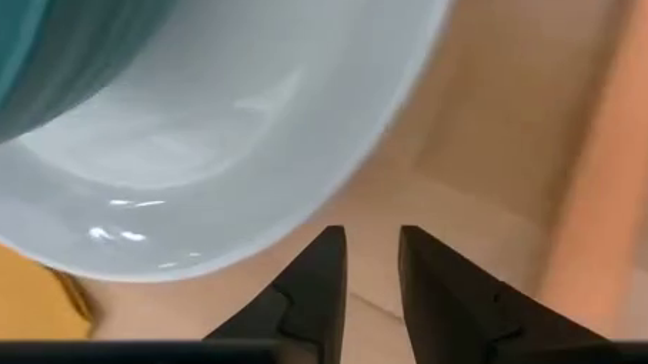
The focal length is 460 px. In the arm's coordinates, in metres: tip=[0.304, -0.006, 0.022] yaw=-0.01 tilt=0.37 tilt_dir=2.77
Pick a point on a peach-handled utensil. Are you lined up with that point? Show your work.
Peach-handled utensil: at (617, 147)
Spot straight below the gripper: (404, 203)
Gap right in the picture ≈ 0.054 m
Gap up in the picture ≈ 0.021 m
Picture right, in the arm's axes = (cos(yaw), sin(yaw)) = (cos(-0.01), sin(-0.01)) = (1.000, -0.010)
Picture up, in the arm's axes = (-sin(yaw), cos(yaw)) = (0.010, 1.000)
Move = gap right * picture right + gap up * picture up = 0.054 * (1.000, -0.010) + 0.021 * (0.010, 1.000) = (0.054, 0.020) m
Target = tip + move = (0.304, -0.006) + (0.054, 0.020) = (0.358, 0.014) m
Distance to move = sqrt(0.054^2 + 0.020^2) = 0.058 m
Lined up (within 0.02 m)? 0.058 >= 0.02, so no
